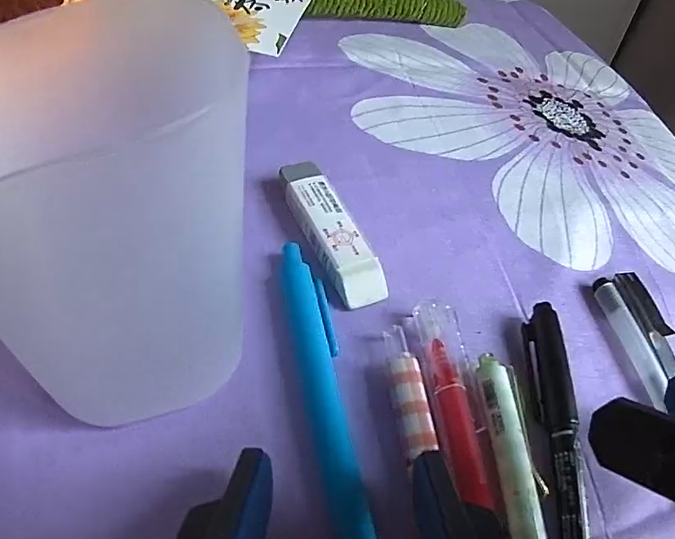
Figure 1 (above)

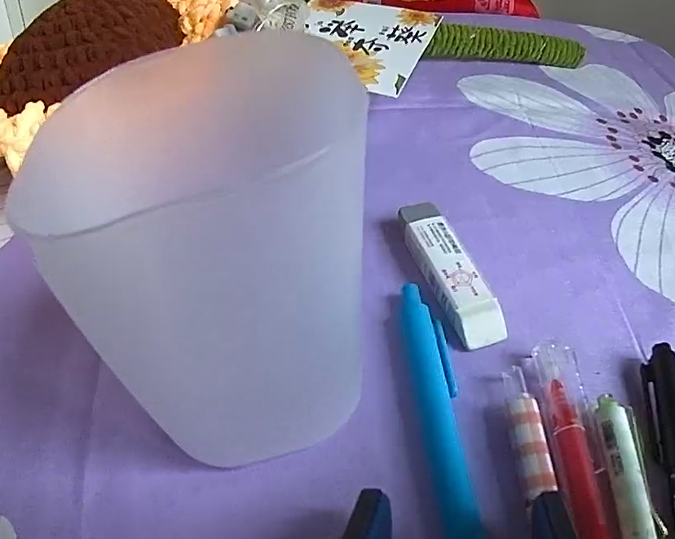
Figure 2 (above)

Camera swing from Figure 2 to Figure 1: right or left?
right

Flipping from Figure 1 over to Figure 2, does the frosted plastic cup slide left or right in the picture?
right

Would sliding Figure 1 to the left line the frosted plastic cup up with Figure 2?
no

